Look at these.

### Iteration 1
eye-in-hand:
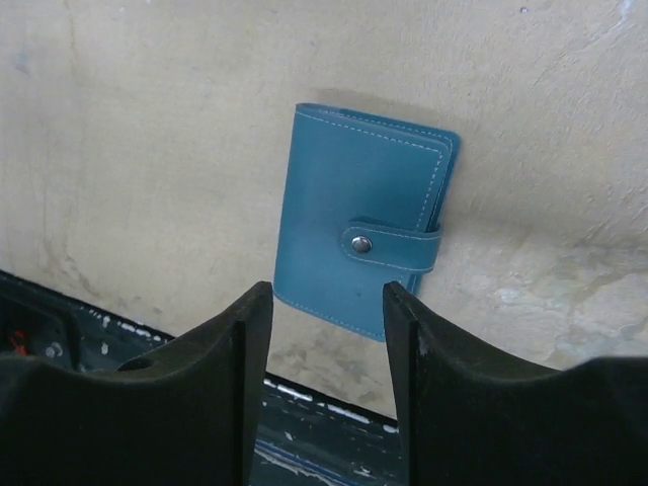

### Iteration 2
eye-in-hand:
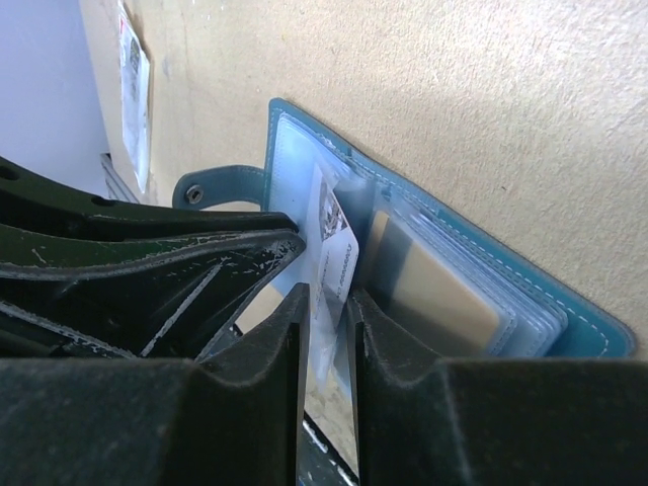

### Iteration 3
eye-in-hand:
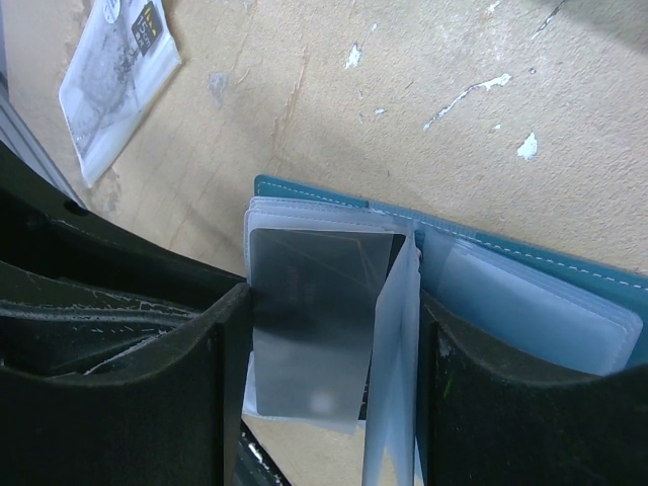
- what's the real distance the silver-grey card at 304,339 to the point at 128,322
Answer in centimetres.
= 6.0
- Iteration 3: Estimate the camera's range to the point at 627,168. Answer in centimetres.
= 10.2
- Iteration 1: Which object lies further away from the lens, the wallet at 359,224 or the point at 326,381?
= point at 326,381
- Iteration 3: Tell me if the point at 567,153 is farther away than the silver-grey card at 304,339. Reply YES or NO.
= NO
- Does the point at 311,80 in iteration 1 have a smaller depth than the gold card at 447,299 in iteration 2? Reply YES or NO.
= NO
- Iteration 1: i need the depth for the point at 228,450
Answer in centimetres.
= 8.3
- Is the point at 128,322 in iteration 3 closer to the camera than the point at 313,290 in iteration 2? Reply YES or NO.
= YES
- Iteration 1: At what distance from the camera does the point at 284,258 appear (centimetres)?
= 21.4
